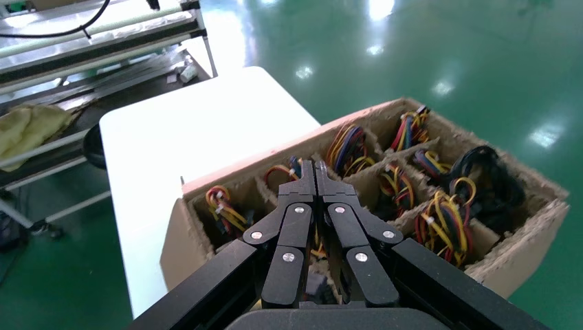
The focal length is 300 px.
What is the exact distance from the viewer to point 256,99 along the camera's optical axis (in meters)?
0.98

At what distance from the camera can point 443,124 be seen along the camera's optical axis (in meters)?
0.45

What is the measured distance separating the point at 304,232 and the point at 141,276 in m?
0.60

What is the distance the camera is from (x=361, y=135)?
1.473ft

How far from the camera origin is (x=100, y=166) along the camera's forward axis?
1153mm

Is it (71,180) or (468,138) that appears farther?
(71,180)

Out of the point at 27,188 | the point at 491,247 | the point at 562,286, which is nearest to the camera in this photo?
the point at 491,247

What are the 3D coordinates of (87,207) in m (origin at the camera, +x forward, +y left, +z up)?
(1.574, 1.090, -0.207)

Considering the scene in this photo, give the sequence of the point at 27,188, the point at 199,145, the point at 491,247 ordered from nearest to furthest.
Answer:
the point at 491,247, the point at 199,145, the point at 27,188

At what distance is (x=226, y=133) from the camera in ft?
2.83

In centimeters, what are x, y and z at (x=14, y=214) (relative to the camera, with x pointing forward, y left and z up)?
(131.9, 124.1, -20.8)

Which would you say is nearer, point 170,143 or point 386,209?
point 386,209

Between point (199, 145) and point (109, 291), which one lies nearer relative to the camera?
point (199, 145)

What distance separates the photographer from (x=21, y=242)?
1.45 m

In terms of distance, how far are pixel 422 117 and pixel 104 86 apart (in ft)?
5.67

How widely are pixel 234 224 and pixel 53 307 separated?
139.2cm

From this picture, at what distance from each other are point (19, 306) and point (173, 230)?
142.2 centimetres

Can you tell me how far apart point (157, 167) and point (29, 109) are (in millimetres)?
1000

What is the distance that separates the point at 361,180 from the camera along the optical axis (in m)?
0.41

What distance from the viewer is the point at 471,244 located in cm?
34.0

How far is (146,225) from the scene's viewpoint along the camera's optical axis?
0.66 meters

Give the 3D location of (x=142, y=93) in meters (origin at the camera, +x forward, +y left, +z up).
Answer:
(1.572, 0.795, 0.395)

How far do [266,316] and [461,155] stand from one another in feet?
1.31
